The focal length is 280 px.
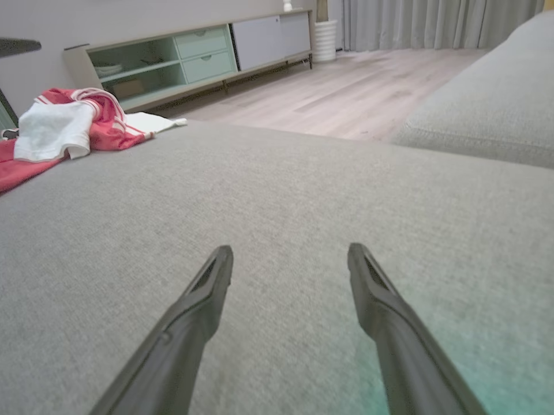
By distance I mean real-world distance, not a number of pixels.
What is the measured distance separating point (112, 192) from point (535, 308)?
11.24 inches

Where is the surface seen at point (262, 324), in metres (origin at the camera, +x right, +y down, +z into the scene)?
(-0.006, 0.047, 0.111)

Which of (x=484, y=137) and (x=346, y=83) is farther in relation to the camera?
(x=346, y=83)

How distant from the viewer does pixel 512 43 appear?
737 mm

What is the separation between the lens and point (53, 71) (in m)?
1.775

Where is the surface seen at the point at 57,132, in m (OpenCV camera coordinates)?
(-0.290, -0.098, 0.384)

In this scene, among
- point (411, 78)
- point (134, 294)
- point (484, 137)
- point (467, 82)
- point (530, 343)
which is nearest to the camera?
point (530, 343)

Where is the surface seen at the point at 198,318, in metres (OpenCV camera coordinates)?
(-0.021, 0.030, 0.076)

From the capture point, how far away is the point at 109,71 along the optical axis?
71.52 inches

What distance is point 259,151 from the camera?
0.285m

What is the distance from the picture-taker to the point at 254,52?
92.60 inches

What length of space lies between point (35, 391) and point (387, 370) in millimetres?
135

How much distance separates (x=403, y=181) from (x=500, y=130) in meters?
0.254

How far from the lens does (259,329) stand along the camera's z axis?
0.360ft

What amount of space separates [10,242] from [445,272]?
0.949ft

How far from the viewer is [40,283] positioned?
0.163 meters

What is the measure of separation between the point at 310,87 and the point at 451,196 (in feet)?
7.417

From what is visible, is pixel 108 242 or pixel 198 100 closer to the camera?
pixel 108 242

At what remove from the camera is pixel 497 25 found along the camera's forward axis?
102.86 inches

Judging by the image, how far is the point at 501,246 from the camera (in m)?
0.127

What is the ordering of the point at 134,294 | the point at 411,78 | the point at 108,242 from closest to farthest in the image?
the point at 134,294 < the point at 108,242 < the point at 411,78

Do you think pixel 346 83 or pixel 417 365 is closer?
pixel 417 365
